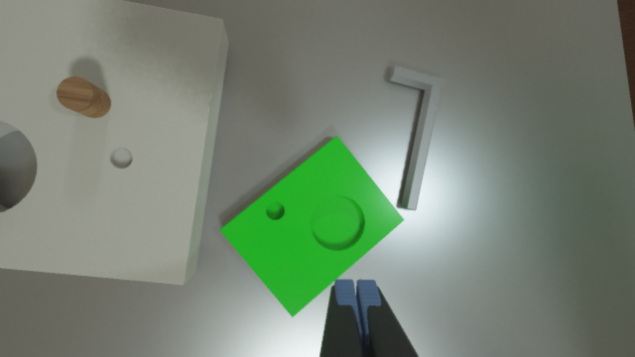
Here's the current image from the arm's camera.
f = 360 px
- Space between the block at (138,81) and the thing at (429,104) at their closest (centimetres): 10
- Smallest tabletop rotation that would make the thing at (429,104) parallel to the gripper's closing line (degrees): 78
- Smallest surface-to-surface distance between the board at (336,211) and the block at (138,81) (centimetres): 1
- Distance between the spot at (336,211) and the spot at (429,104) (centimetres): 9
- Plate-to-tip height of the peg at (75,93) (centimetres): 2
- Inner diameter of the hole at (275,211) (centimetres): 1
